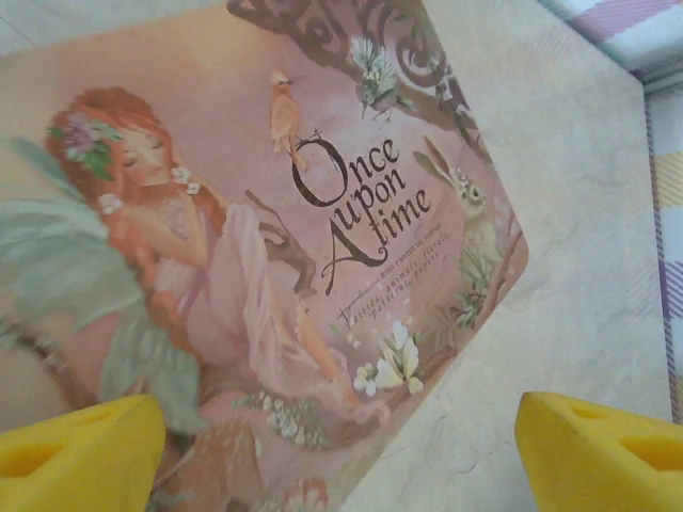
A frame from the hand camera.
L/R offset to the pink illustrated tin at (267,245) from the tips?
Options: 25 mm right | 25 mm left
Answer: 25 mm left
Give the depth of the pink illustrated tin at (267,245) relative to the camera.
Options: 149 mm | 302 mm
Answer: 149 mm
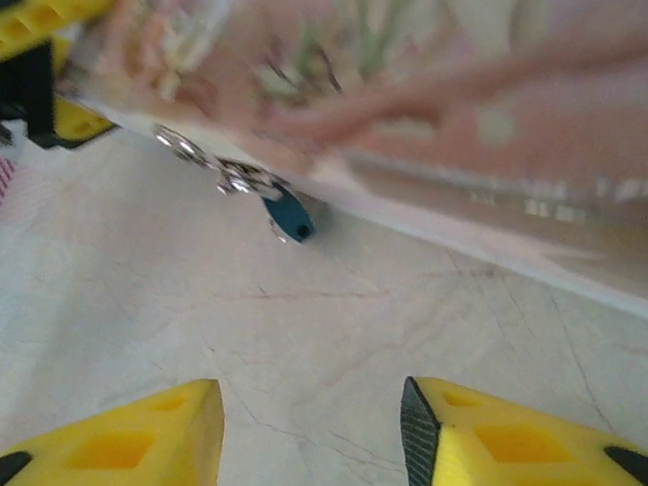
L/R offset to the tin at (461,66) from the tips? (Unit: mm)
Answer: 19 mm right
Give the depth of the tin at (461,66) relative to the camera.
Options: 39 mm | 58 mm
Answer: 58 mm
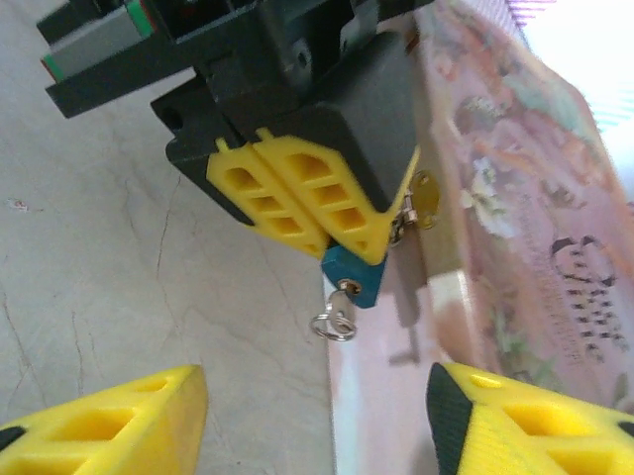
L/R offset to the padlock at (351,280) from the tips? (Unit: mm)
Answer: 10 mm right
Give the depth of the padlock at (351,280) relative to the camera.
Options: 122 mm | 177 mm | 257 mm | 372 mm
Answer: 122 mm
